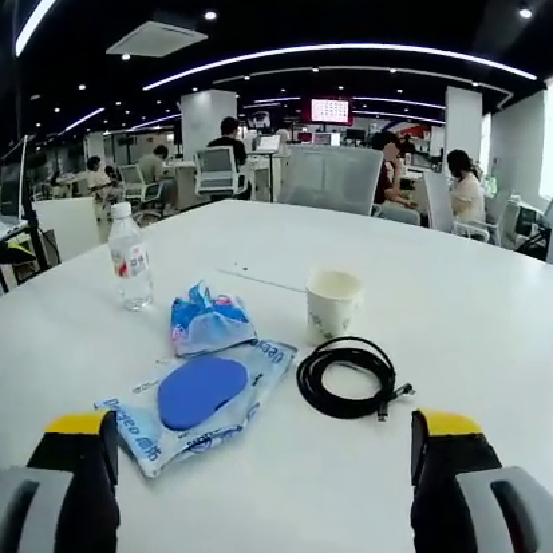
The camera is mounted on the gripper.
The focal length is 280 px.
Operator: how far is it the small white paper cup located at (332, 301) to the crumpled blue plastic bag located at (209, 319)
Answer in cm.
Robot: Roughly 14.9 cm in a straight line.
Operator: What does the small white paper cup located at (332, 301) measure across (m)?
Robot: I'd say 0.059 m.
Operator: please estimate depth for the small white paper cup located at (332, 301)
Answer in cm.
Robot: Around 32.8 cm.
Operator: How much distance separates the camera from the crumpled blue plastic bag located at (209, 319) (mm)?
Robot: Roughly 337 mm from the viewpoint.
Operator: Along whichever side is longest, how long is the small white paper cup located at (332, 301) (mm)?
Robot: About 90 mm, I think.
